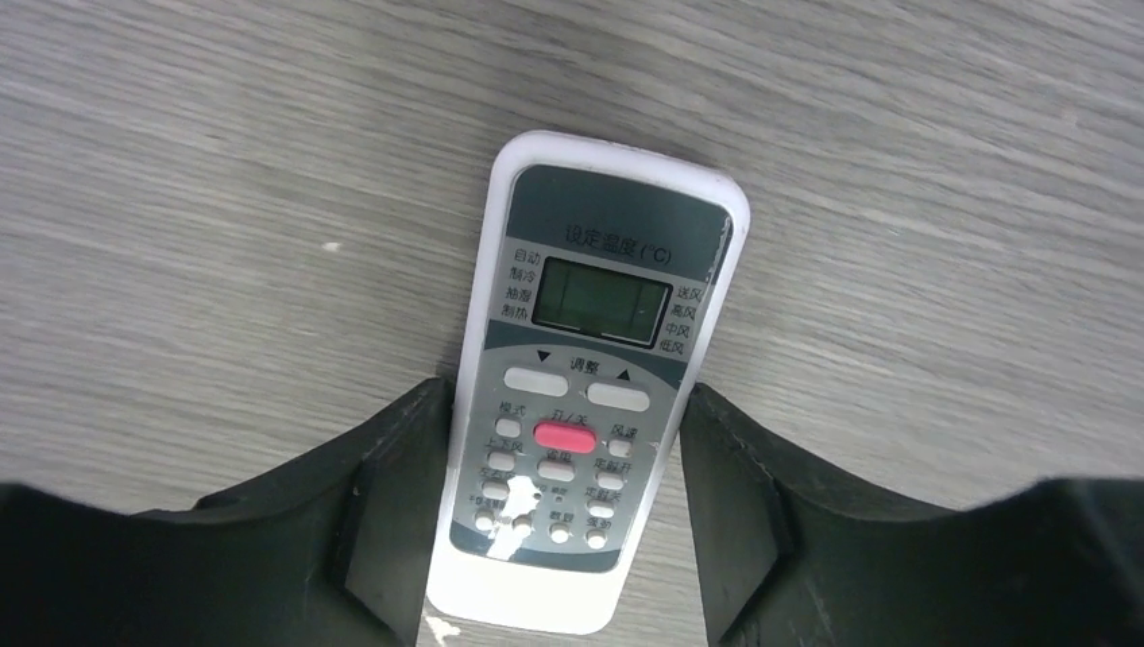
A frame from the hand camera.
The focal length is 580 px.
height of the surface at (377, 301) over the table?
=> 0.0 cm
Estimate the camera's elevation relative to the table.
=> 13.2 cm
